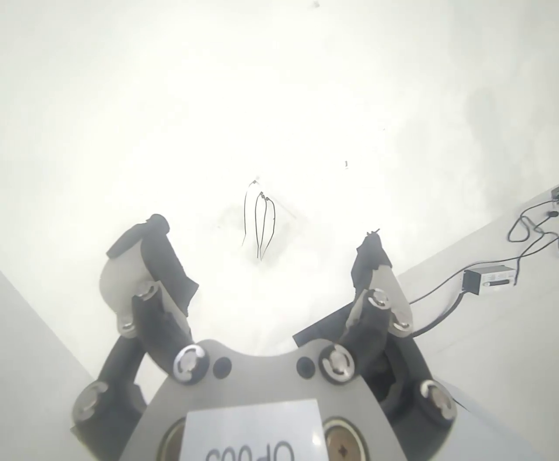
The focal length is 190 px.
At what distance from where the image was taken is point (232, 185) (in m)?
0.276

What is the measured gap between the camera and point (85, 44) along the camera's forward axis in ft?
0.754

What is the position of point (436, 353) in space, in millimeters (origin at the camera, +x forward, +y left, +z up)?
(1238, -1065, -790)

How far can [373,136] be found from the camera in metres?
0.295

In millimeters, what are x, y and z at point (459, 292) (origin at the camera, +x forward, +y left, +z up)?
(1200, -1172, -389)

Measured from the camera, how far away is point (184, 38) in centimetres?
24.3

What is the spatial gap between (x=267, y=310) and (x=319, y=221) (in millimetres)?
164

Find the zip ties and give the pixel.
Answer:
(260,218)

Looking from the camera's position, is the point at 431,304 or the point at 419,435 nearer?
the point at 419,435

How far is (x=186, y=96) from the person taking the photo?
0.828 feet

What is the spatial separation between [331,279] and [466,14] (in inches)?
17.49

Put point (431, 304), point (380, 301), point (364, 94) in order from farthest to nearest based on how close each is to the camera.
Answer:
point (431, 304) > point (364, 94) > point (380, 301)

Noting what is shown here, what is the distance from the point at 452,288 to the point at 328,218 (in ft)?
4.625

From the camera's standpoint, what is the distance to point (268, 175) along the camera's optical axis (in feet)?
0.922

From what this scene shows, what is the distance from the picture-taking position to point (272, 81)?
10.40 inches

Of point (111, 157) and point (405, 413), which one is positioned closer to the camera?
point (405, 413)

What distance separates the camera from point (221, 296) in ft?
0.975

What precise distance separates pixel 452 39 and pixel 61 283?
2.166 ft
